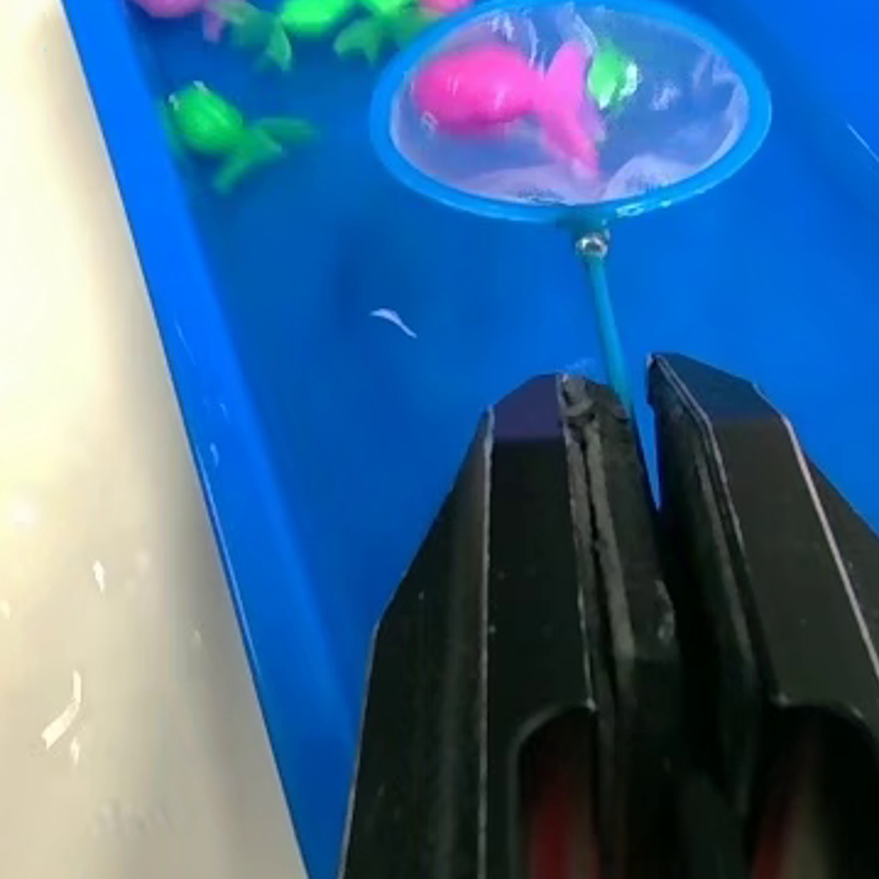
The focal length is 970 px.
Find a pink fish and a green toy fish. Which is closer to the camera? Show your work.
Pink fish: at (476, 91), depth ≈ 19.4 cm
Green toy fish: at (209, 128), depth ≈ 25.3 cm
Compare the depths: 19.4 < 25.3
Answer: pink fish
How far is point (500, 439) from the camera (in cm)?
7.5
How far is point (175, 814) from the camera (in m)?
0.191
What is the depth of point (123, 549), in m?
0.221
